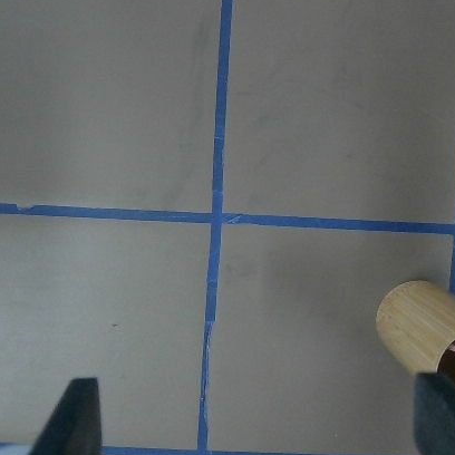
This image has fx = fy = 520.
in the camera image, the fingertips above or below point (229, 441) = above
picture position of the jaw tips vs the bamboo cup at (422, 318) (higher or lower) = lower
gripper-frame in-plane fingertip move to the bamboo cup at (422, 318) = 6.3 in right; 2.7 in down
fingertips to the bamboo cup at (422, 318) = 12.6 in
